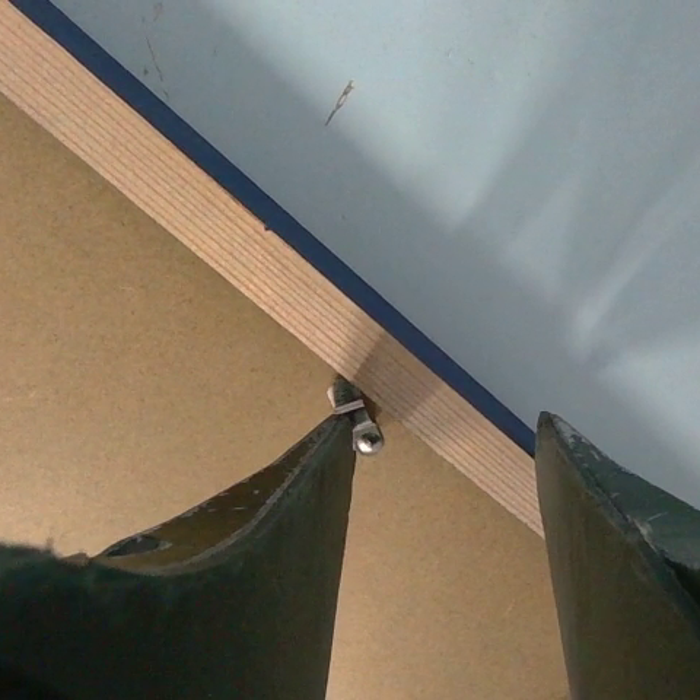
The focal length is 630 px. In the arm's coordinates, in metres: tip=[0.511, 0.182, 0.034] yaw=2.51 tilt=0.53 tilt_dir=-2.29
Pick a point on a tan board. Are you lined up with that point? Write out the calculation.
Tan board: pixel (391, 375)
Spot straight below the gripper: (442, 418)
Error right in the picture: about -0.011 m
Error up in the picture: about 0.012 m
Picture right, in the arm's axes = (cos(yaw), sin(yaw)) = (cos(2.51), sin(2.51)) = (-0.807, 0.590)
Picture up, in the arm's axes = (-sin(yaw), cos(yaw)) = (-0.590, -0.807)
Move = error right * picture right + error up * picture up = -0.011 * (-0.807, 0.590) + 0.012 * (-0.590, -0.807) = (0.002, -0.016) m
New position = tip + move = (0.511, 0.182) + (0.002, -0.016) = (0.513, 0.166) m
Distance to move = sqrt(0.002^2 + (-0.016)^2) = 0.016 m
Lined up (within 0.02 m)? 0.016 < 0.02, so yes
